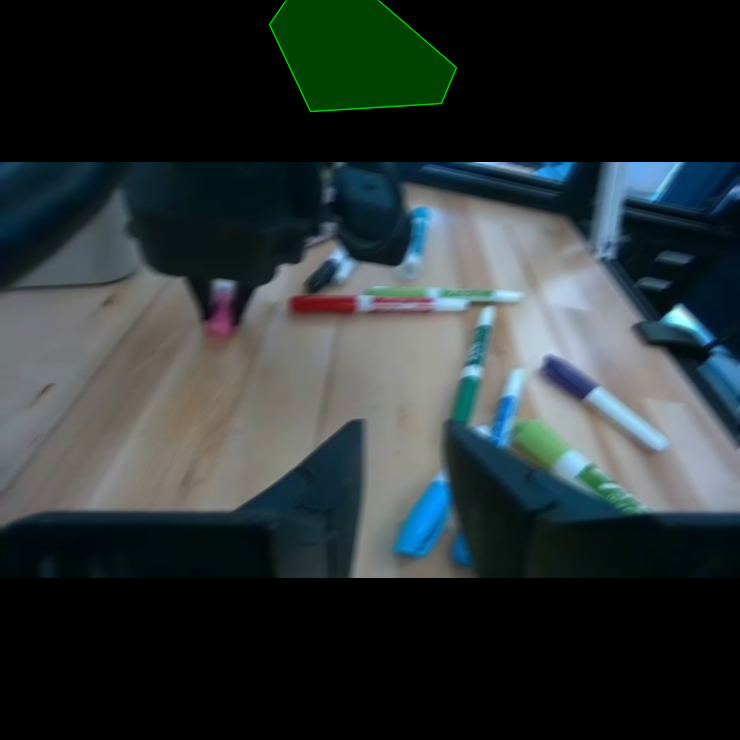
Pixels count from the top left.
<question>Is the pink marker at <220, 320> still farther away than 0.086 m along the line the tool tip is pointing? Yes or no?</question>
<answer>Yes</answer>
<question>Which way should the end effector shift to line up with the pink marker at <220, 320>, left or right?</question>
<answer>Left</answer>
